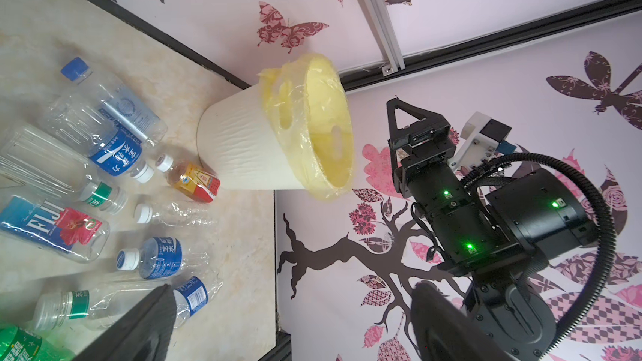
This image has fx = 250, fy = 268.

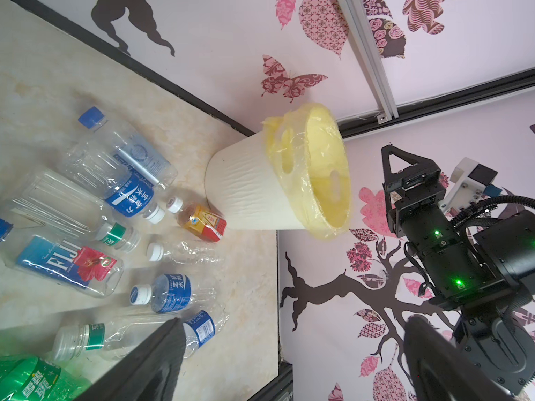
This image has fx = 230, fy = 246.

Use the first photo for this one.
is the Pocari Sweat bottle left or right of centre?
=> Left.
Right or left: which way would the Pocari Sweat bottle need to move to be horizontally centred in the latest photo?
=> Right.
